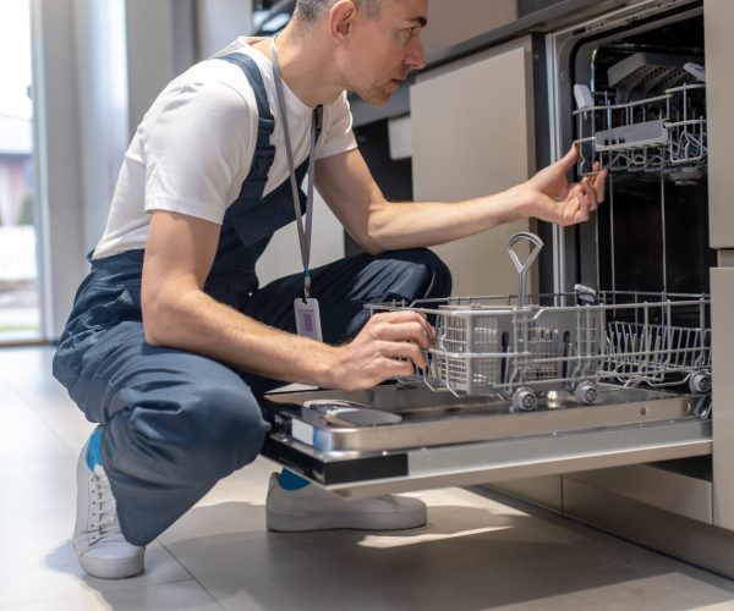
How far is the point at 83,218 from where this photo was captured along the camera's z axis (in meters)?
5.45

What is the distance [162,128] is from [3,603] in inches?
27.0

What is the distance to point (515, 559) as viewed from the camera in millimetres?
1485

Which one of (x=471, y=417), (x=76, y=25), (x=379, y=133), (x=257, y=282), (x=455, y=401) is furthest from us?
(x=76, y=25)

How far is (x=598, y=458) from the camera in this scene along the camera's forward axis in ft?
3.96

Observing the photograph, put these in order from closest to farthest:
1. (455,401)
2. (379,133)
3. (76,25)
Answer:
(455,401) → (379,133) → (76,25)

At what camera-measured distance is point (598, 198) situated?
1.55 meters

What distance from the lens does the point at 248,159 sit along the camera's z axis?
147 centimetres

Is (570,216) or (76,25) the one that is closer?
(570,216)

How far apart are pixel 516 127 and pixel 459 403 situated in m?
0.55

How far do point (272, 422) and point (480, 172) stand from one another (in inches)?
29.1

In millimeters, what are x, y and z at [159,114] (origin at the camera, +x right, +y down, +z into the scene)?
(-294, -271, 1410)

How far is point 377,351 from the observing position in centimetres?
119

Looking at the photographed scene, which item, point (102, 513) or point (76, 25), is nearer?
point (102, 513)

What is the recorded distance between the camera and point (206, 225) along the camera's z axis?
1.35 metres

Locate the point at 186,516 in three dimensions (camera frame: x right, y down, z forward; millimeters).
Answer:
(-321, 376, 1771)

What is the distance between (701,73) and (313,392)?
2.28 ft

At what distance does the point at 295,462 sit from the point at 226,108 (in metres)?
0.52

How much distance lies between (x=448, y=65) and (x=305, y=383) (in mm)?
874

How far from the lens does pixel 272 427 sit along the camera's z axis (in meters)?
1.28

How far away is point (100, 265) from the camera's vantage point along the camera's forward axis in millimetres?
1555

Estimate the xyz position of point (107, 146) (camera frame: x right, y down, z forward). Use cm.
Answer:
(-126, -77, 483)

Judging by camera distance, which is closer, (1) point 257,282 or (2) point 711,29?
(2) point 711,29
